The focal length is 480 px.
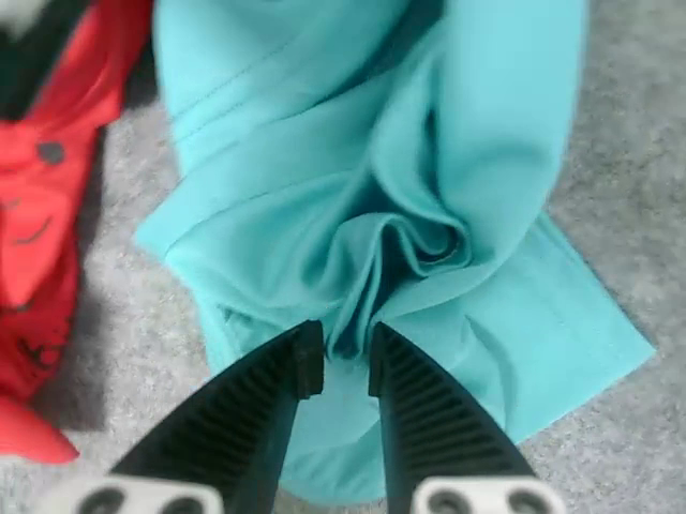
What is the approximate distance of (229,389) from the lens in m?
0.101

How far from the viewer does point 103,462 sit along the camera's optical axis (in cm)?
21.2

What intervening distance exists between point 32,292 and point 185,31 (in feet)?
0.358

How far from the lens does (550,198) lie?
0.166 m

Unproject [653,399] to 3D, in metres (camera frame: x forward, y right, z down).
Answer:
(0.184, 0.114, 0.054)

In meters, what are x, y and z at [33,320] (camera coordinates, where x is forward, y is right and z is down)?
(0.178, -0.117, 0.023)

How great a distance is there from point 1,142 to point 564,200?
7.45 inches

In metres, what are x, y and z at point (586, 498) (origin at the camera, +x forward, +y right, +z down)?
(0.199, 0.096, 0.099)

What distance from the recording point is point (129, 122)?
17.2cm

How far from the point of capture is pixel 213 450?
85 millimetres

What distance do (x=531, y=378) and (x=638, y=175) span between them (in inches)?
3.23

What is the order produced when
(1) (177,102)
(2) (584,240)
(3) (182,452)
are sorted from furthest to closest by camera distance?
(2) (584,240)
(1) (177,102)
(3) (182,452)

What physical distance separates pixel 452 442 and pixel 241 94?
0.104m

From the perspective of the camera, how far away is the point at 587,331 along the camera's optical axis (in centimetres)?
17.5

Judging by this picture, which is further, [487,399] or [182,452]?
[487,399]

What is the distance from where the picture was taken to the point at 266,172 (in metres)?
0.139

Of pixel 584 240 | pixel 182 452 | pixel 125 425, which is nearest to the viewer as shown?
pixel 182 452

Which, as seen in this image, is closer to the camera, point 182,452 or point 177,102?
point 182,452

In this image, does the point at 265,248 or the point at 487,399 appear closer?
the point at 265,248

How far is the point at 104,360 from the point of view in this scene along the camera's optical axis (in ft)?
0.655

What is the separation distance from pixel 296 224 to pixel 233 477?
7.6 centimetres

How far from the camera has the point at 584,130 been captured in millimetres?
159

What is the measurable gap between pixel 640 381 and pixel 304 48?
0.167 metres
